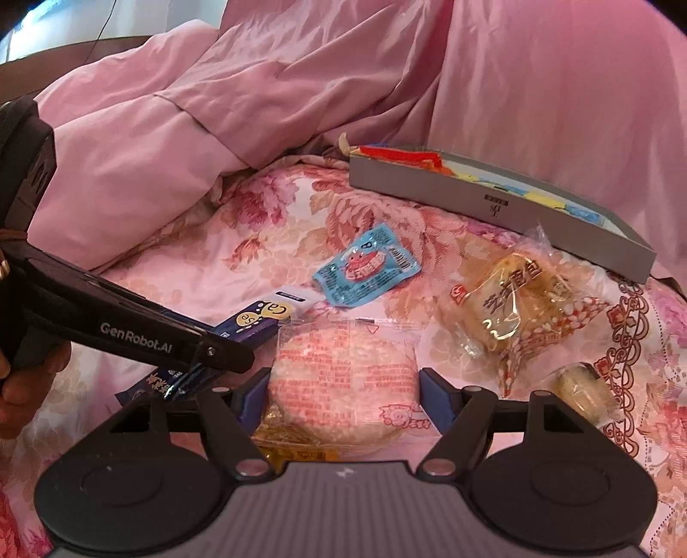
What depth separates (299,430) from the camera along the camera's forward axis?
11.3 cm

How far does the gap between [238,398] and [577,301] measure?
0.694 ft

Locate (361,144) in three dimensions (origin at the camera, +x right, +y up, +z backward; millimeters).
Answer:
(22, 229, -432)

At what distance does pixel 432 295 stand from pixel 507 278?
3.21 inches

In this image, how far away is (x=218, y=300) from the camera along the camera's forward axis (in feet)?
0.85

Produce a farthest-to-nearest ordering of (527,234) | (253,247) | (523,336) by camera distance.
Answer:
(253,247), (527,234), (523,336)

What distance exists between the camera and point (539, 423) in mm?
67

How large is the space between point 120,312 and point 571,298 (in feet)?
0.82

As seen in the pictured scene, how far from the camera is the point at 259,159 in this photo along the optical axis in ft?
1.20

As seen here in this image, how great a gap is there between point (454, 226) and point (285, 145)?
0.25 meters

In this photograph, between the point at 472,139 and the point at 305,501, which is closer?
the point at 305,501

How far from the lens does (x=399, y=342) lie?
137 millimetres

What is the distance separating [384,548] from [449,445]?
0.03 m

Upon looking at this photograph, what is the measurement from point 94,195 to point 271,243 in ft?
0.66

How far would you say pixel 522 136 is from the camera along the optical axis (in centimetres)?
39.5

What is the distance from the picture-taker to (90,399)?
0.14 metres

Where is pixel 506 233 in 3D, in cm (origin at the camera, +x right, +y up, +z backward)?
(14.7, 6.0, -26.3)

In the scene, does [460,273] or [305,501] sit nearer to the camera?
[305,501]

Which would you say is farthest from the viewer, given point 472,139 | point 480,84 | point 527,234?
point 472,139

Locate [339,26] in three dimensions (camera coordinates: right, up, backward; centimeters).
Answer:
(-1.5, 53.9, -45.9)

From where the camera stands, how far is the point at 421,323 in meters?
0.25

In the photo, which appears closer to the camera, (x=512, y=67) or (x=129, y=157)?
(x=129, y=157)

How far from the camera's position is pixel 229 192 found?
38.9 centimetres
